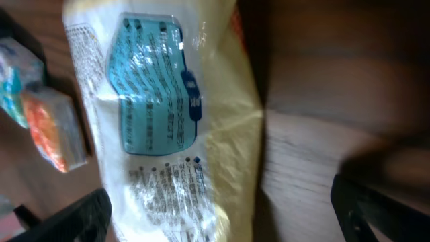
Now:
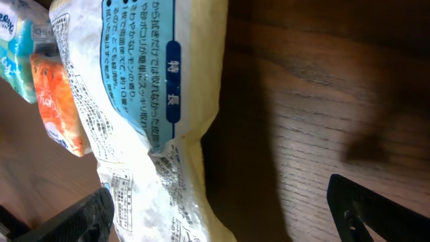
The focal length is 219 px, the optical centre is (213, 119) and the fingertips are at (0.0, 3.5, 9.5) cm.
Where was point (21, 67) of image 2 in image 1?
[14, 102]
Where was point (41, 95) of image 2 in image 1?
[31, 124]
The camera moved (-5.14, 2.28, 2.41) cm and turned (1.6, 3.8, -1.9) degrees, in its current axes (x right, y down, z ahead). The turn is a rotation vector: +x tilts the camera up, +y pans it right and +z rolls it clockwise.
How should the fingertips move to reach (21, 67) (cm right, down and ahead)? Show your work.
In image 1: (14, 102)
Lens distortion: small
With the camera's turn undone = (14, 102) rotated by (-1.6, -3.8, 1.9) degrees = (-13, 100)
Shift in x = -13 − 21 = -34 px
Pixels from centre = -13 − 213 = -226 px
Depth = (focal length × move right − pixels from centre × move ahead) ÷ shift = (219 × (-5.14) − (-226) × 2.41) ÷ (-34) = (-1125.66 − (-544.66)) ÷ (-34) = -581 ÷ (-34) = 17.1 cm
Right of the camera ≈ -15.1 cm
Down from the camera ≈ -4.2 cm
From the fingertips = (right, down, depth) − fingertips = (-15.1, -4.2, 17.1) − (0.0, 3.5, 9.5) = (-15.1, -7.7, 7.6) cm
Would closing now pinch that exact spot? no
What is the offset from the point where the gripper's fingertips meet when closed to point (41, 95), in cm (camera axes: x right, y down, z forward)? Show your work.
In image 1: (31, 124)
Lens distortion: small
With the camera's turn undone = (31, 124) rotated by (-1.6, -3.8, 1.9) degrees = (5, 124)
Shift in x = 5 − 41 = -36 px
Pixels from centre = 5 − 213 = -208 px
Depth = (focal length × move right − pixels from centre × move ahead) ÷ shift = (219 × (-5.14) − (-208) × 2.41) ÷ (-36) = (-1125.66 − (-501.28)) ÷ (-36) = -624.38 ÷ (-36) = 17.3 cm
Right of the camera ≈ -13.7 cm
Down from the camera ≈ -2.0 cm
From the fingertips = (right, down, depth) − fingertips = (-13.7, -2.0, 17.3) − (0.0, 3.5, 9.5) = (-13.7, -5.5, 7.8) cm
Would closing now pinch that exact spot? no
